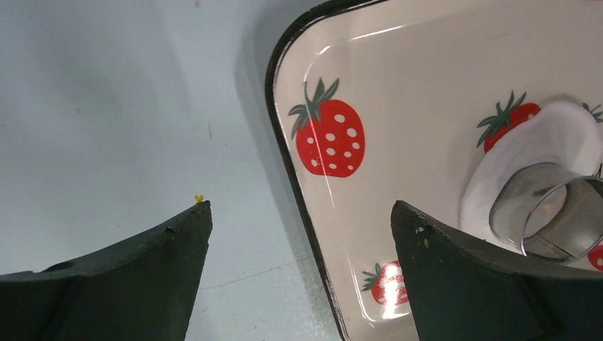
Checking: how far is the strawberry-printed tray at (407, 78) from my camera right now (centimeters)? 18.4 cm
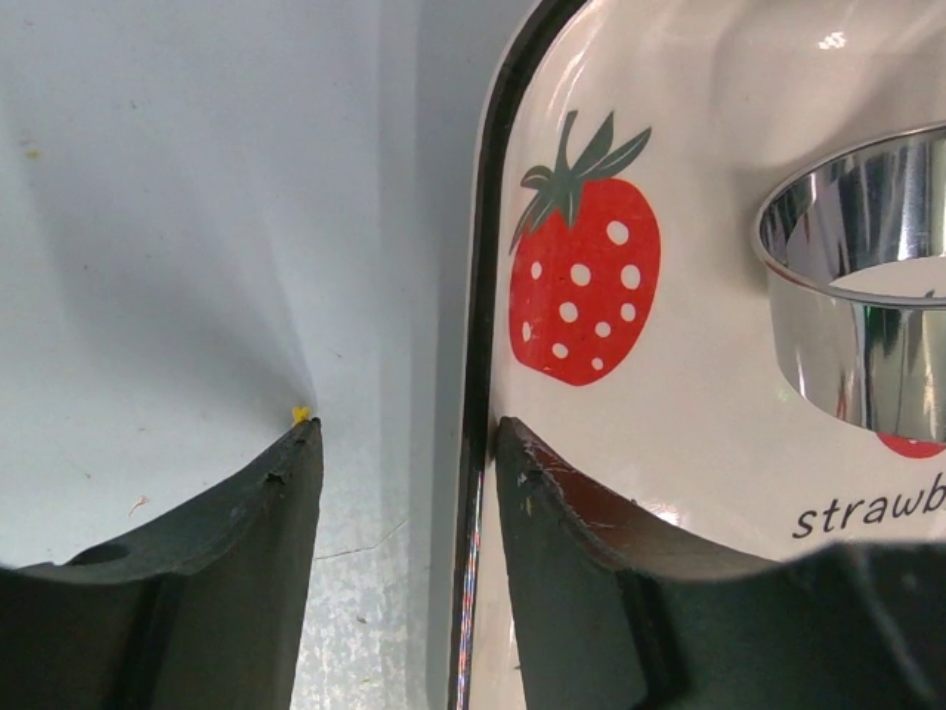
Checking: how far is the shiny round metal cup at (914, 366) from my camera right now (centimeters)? 11.4 cm
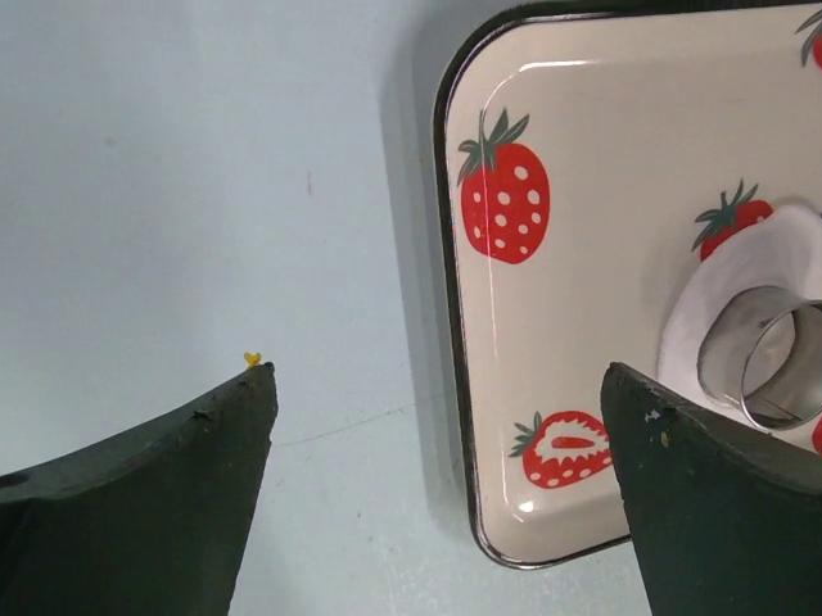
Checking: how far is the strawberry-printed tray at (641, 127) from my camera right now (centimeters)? 24.2 cm
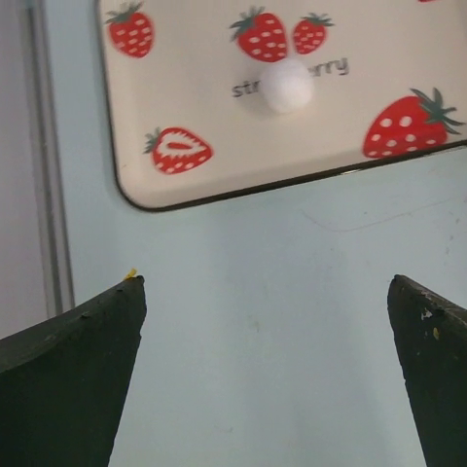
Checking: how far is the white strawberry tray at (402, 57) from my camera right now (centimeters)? 37.1 cm
